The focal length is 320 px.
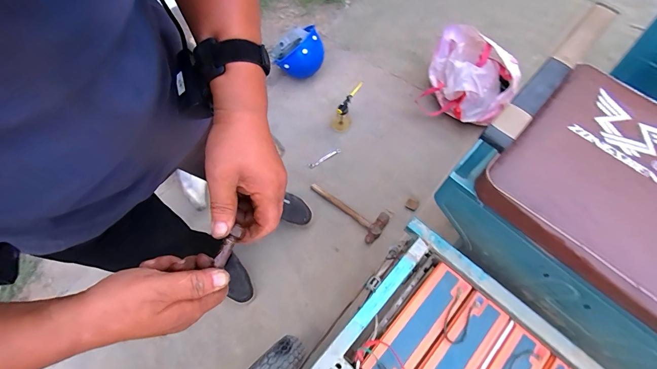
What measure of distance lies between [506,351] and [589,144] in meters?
0.399

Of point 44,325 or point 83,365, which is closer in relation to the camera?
point 44,325

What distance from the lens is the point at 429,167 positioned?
1.252 m

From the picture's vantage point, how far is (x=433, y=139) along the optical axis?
1.302m

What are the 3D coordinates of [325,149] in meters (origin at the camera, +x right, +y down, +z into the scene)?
(-0.013, -0.139, 1.267)

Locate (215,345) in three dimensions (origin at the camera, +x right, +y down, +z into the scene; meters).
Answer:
(-0.360, 0.511, 1.018)

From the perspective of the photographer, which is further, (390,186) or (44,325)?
(390,186)

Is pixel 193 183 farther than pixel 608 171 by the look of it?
Yes

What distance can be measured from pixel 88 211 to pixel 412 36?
4.717ft

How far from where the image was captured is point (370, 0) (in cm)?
151.4

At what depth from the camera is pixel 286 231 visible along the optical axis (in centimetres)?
117.4

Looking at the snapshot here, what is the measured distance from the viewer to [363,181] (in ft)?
3.994

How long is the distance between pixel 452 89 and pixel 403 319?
85.0 centimetres

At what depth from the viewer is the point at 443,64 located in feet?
3.889

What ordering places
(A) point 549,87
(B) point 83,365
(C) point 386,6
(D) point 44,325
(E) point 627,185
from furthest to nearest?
(C) point 386,6, (B) point 83,365, (E) point 627,185, (A) point 549,87, (D) point 44,325

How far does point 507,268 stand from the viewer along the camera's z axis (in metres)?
0.662

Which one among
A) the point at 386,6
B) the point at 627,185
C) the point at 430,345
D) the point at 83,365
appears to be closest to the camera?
the point at 627,185

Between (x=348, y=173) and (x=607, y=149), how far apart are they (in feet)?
2.657

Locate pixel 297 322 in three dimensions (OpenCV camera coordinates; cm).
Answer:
(-10.1, 44.6, 103.6)

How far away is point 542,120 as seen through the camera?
52.8 cm

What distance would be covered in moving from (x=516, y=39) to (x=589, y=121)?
3.455 ft

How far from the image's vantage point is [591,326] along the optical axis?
1.918 feet

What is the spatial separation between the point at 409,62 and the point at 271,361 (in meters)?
1.268
